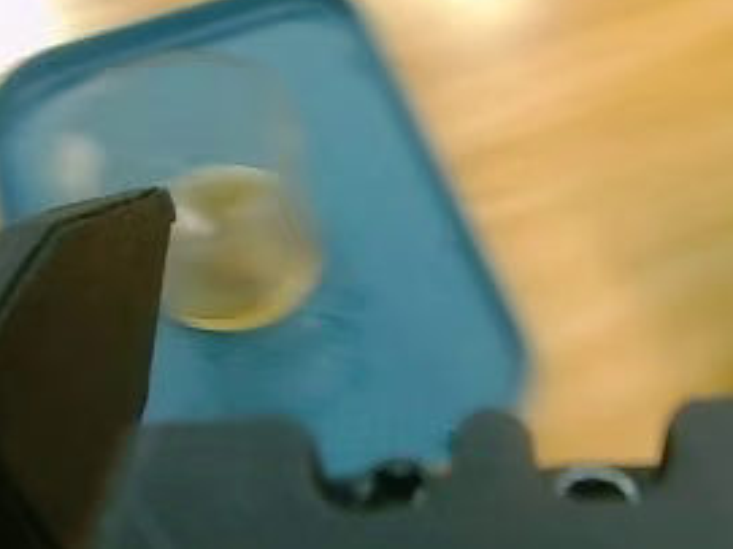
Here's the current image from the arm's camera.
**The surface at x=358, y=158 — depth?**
34.5 centimetres

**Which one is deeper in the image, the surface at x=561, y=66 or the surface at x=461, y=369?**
the surface at x=561, y=66

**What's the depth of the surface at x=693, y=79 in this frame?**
35.2 centimetres

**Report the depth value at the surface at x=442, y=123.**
35.3 centimetres

